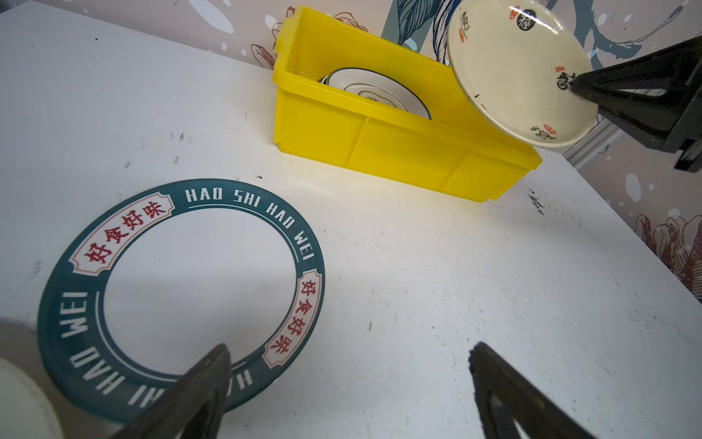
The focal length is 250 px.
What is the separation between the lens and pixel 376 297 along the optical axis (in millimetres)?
244

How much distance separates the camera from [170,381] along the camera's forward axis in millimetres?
154

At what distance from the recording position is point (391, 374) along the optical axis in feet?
0.67

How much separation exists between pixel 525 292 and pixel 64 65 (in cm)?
61.8

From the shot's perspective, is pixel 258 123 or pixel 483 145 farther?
pixel 258 123

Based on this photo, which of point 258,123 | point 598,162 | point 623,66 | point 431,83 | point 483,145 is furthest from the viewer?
point 598,162

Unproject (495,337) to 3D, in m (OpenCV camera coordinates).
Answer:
(0.155, 0.122, 0.262)

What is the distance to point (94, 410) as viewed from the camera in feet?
0.43

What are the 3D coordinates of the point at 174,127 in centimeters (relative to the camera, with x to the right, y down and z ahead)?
(-20.5, -9.5, 28.9)

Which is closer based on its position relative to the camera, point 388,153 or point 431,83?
point 388,153

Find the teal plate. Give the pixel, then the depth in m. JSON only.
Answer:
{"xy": [190, 289], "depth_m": 0.191}

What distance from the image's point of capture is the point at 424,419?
19.4 cm

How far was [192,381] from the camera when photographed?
0.07 meters

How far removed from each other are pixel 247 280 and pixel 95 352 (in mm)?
94

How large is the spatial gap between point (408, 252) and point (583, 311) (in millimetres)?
262

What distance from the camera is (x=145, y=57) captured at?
347 mm

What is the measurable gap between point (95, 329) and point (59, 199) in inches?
4.73

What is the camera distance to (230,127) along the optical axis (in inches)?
12.55
